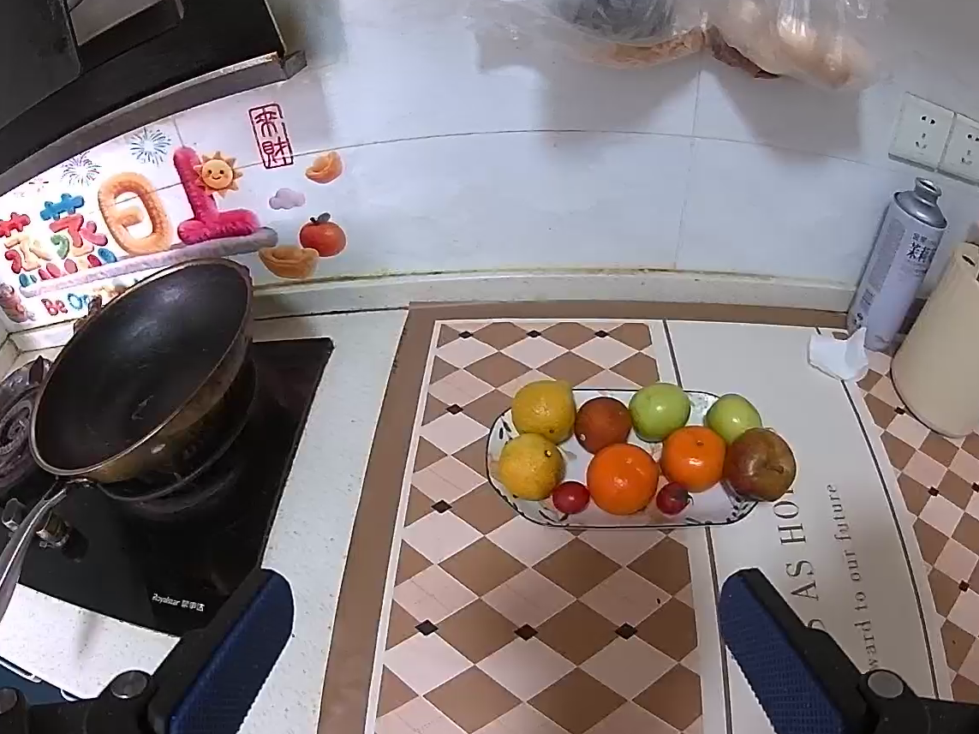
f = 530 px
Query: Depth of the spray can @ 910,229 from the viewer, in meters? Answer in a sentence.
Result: Seen from the camera, the spray can @ 910,229 lies at a depth of 0.46 m.
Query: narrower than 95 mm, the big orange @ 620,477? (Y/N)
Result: Y
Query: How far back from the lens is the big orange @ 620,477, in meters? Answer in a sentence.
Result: Seen from the camera, the big orange @ 620,477 lies at a depth of 0.45 m.
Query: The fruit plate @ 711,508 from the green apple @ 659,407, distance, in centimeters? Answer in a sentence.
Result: The distance from the fruit plate @ 711,508 to the green apple @ 659,407 is 11 cm.
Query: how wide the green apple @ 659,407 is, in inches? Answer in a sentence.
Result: The green apple @ 659,407 has a width of 2 in.
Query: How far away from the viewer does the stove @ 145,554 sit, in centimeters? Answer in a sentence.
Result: The stove @ 145,554 has a depth from the camera of 47 cm.
